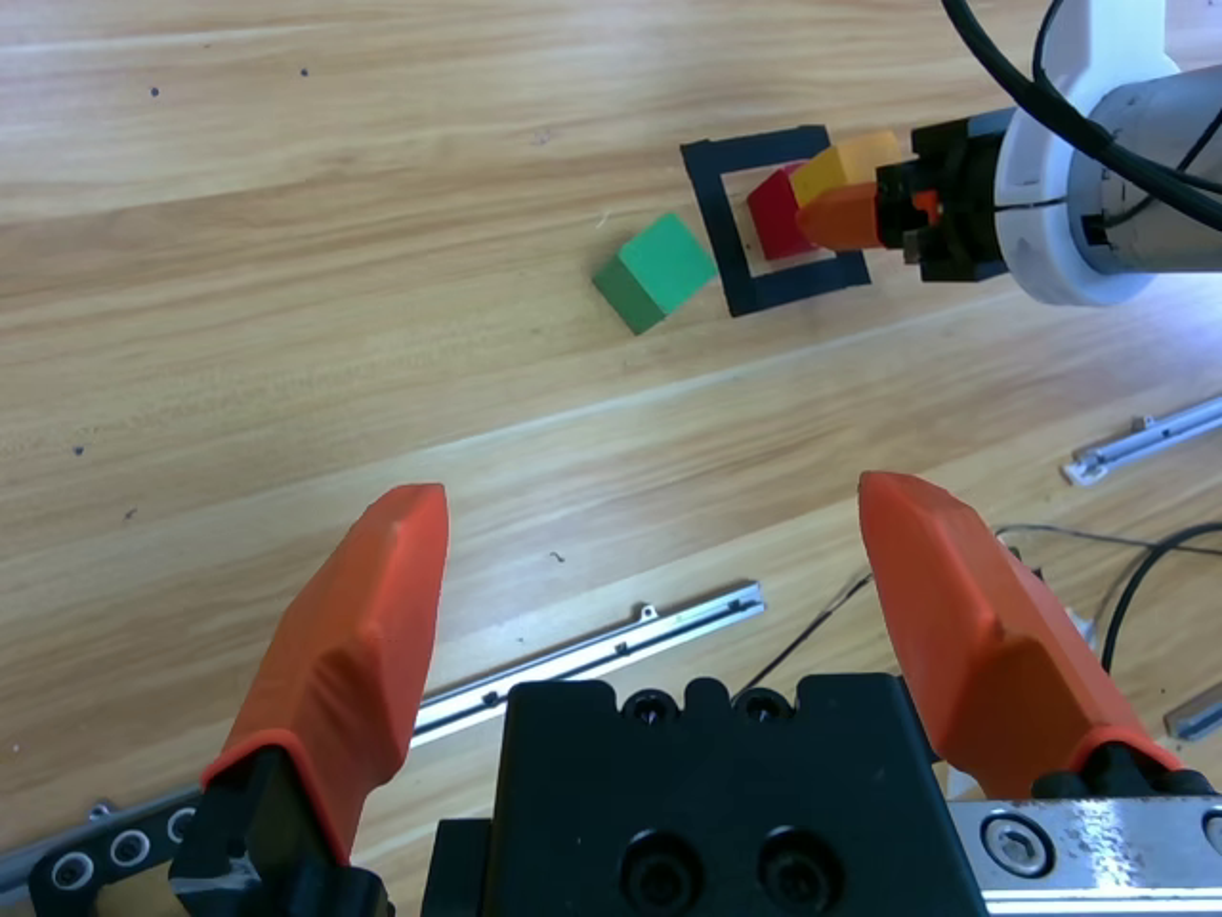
Q1. The green cube seen at [663, 266] wider than 1 inch? Write 1 for yes and 0 for no.
A1. 1

Q2. Toward the green cube seen at [663, 266], how far does the small matte yellow cube seen at [846, 163] need to go in each camera direction: left/right, up/down, forward/back? In inches, please. Positive means left and down and forward.
A2. [3.5, 1.9, 0.3]

Q3. Hey, the place where the green cube seen at [663, 266] is: how would the red cube seen at [774, 205] have to move to get there, in the camera's left/right, up/down and forward/back? In inches, please. Positive means left and down and forward.
A3. [2.6, 1.8, -1.9]

